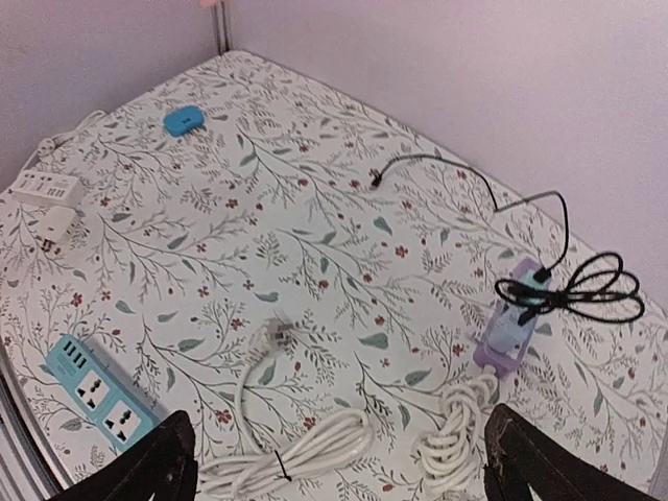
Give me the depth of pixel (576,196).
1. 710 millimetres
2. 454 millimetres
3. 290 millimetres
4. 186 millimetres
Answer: 2. 454 millimetres
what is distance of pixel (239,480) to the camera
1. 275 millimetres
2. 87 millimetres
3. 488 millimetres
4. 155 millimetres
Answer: 1. 275 millimetres
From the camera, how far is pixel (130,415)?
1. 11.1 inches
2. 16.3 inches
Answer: 1. 11.1 inches
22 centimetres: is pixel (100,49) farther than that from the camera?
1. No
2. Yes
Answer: 2. Yes
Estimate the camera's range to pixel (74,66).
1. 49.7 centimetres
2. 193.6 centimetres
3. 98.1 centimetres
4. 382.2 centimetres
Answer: 1. 49.7 centimetres
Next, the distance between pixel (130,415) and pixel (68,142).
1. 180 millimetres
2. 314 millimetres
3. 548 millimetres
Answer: 3. 548 millimetres
